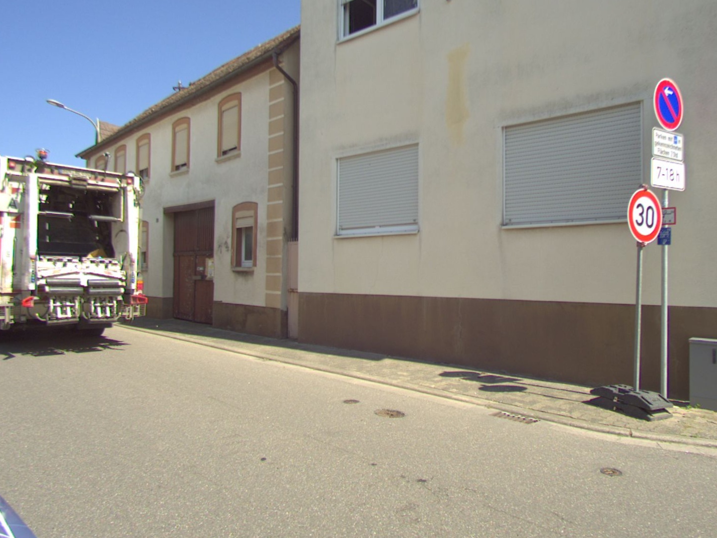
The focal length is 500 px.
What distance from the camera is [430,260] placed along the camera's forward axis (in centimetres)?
825

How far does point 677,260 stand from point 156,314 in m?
8.69

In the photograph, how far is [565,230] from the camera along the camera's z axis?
267 inches

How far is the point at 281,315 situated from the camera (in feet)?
35.7

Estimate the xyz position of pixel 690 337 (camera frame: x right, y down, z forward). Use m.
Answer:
(3.96, 0.80, 5.77)

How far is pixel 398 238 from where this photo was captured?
869 centimetres

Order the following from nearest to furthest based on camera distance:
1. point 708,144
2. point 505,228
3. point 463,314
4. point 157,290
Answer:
point 708,144, point 505,228, point 463,314, point 157,290

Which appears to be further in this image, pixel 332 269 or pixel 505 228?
pixel 332 269

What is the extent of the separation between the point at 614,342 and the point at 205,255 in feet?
35.5

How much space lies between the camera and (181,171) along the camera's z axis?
15009mm

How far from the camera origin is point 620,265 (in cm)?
633

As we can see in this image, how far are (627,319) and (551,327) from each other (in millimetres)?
1001

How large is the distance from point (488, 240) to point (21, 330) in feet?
29.3

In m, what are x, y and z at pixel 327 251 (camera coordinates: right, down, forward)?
(-0.59, -0.33, 9.82)

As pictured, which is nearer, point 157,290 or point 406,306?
point 406,306

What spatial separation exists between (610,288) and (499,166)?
2.34 metres

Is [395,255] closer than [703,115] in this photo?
No

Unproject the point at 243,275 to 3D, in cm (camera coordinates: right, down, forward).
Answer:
(-270, 15, 1202)

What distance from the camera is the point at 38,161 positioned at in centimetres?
863

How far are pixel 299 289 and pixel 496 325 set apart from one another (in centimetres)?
448

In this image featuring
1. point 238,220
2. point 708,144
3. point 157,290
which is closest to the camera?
point 708,144

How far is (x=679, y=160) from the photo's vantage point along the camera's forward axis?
5.67 metres

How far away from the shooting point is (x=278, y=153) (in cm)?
1112
